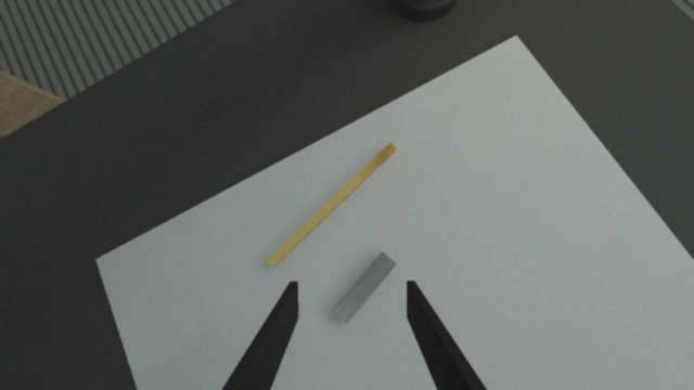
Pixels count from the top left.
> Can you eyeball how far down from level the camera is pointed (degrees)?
79
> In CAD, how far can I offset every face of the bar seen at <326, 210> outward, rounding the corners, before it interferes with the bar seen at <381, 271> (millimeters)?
67
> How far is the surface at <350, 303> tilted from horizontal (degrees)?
1
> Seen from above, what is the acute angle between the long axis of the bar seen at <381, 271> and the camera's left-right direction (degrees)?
49
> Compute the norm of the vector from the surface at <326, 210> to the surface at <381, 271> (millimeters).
83
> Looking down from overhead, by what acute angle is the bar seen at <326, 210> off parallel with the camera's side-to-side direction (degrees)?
44
